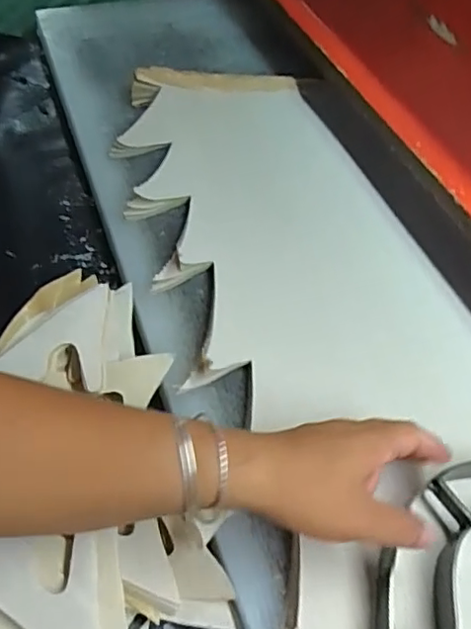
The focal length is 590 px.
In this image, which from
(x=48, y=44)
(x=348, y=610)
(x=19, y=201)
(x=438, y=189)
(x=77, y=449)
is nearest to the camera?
(x=77, y=449)

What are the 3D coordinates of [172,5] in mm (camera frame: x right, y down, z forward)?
(-91, -442, 820)

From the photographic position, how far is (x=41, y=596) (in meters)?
0.368

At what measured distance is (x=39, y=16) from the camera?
2.472 ft

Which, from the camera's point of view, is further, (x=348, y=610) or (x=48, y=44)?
(x=48, y=44)

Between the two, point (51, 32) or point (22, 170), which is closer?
point (22, 170)

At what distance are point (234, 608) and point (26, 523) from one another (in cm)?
15.6

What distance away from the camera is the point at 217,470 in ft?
1.110

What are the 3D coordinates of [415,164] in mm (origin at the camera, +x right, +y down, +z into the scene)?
(166, -140, 562)

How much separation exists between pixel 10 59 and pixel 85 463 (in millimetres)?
626

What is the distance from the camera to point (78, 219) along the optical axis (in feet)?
2.024

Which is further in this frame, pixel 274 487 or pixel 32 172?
pixel 32 172

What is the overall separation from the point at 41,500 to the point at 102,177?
380mm

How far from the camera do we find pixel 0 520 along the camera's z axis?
0.325 m

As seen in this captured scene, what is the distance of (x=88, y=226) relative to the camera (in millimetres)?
612

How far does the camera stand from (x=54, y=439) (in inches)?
12.48

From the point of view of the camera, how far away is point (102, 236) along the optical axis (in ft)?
2.001

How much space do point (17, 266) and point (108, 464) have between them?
31.7 cm

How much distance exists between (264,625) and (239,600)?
0.068ft

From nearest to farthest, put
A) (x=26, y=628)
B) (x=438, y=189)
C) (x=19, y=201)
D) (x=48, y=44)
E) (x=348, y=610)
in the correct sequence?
(x=26, y=628) → (x=348, y=610) → (x=438, y=189) → (x=19, y=201) → (x=48, y=44)

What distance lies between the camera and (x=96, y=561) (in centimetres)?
38.1

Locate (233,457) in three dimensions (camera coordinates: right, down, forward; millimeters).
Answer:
(-2, 81, 340)

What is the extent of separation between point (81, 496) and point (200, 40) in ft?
2.153
